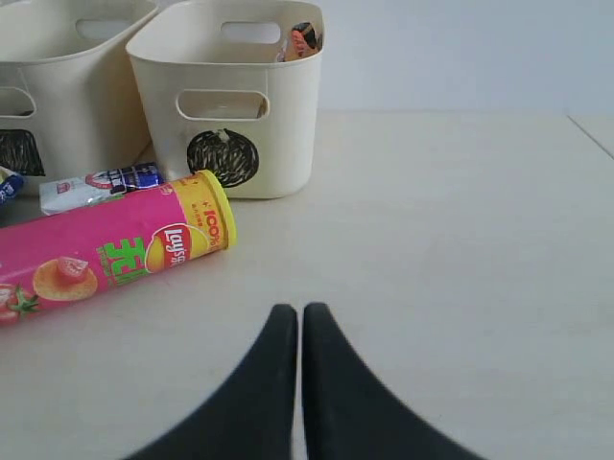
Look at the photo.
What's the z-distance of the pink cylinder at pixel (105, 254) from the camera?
Close to 0.346 m.
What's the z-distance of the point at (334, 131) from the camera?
Close to 0.631 m.
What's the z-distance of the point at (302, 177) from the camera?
Close to 0.495 m.
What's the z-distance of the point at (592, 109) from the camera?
Close to 0.677 m.
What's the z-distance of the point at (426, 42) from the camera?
Close to 0.623 m.
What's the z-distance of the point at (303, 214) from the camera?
Close to 0.470 m.
